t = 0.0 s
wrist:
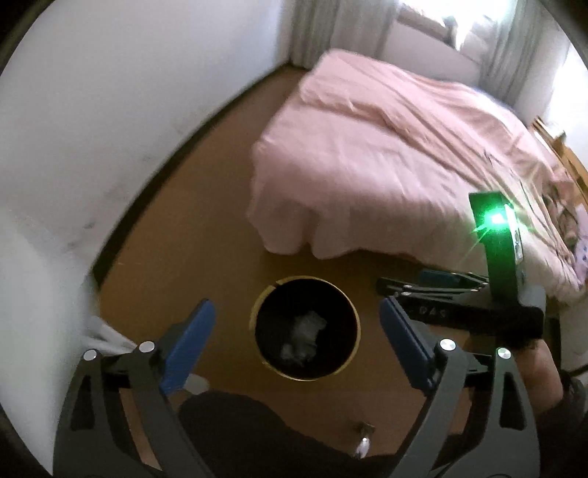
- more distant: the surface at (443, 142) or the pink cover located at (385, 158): surface at (443, 142)
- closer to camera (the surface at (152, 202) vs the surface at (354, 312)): surface at (354, 312)
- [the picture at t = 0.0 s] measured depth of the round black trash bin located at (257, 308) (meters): 0.46
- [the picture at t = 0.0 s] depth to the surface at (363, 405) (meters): 0.55
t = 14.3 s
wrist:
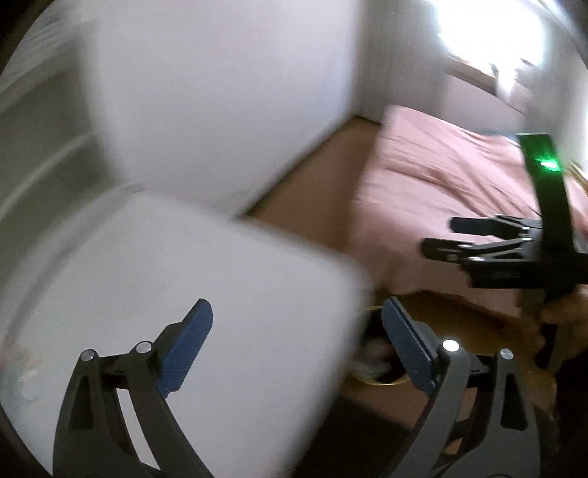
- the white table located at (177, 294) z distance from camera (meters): 0.19
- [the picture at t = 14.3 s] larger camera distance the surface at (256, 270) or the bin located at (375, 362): bin located at (375, 362)
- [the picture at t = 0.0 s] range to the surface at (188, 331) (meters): 0.09
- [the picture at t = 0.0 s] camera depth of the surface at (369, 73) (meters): 1.13
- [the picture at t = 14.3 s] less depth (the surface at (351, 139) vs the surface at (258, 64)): surface at (258, 64)
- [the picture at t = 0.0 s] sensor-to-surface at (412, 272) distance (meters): 0.83
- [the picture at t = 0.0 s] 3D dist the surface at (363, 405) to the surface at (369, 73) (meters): 1.73
